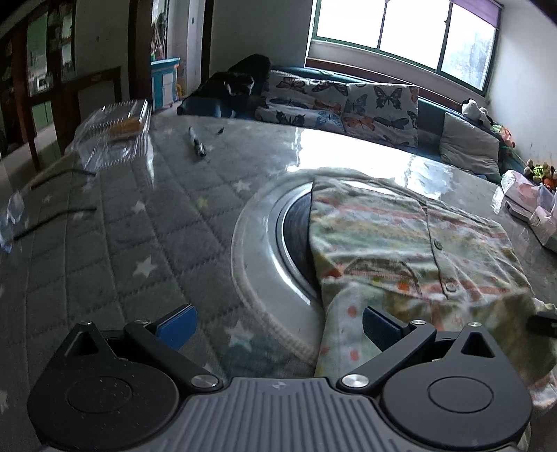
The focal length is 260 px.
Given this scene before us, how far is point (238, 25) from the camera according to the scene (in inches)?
56.26

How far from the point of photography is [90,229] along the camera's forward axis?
231mm

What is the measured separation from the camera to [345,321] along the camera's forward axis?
0.578 feet

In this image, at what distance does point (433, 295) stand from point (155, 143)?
484 mm

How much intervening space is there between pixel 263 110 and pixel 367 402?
174.3 cm

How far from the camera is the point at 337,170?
38.7cm

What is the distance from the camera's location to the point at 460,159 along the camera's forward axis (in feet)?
4.96

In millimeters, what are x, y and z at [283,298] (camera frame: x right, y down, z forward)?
(3, 43, 206)

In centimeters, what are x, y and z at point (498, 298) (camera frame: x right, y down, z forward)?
(25.3, 6.2, 21.4)

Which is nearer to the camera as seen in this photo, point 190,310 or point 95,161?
point 190,310

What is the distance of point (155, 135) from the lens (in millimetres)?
438

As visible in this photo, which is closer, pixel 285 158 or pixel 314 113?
pixel 285 158

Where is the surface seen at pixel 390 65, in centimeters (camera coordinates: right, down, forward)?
(107.7, -175.9, 190.6)

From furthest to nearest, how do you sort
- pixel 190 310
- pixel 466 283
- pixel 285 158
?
pixel 285 158, pixel 466 283, pixel 190 310

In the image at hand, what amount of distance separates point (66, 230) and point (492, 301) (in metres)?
0.47

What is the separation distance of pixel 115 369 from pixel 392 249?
0.873 feet

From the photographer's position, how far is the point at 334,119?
155.0cm

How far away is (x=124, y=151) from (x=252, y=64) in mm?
1581

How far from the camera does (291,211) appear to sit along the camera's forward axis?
0.29 metres

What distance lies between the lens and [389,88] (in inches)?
57.79

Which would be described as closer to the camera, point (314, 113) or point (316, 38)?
point (314, 113)

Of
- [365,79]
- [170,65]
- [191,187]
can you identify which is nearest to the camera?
[191,187]

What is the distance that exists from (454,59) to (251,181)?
119.46 inches
